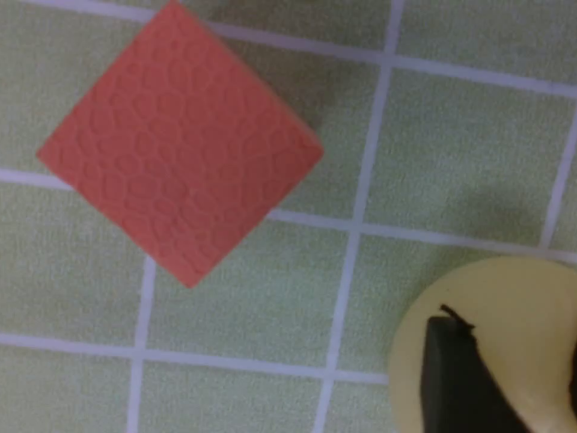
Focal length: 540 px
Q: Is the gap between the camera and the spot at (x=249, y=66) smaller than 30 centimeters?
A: Yes
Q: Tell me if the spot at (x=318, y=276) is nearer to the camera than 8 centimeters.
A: No
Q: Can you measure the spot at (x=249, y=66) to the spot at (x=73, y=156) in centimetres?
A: About 4.6 centimeters
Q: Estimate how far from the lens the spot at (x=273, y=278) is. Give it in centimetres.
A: About 13.2 centimeters
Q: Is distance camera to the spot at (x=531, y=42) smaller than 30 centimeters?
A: Yes
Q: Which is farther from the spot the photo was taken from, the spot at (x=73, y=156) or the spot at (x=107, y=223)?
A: The spot at (x=107, y=223)
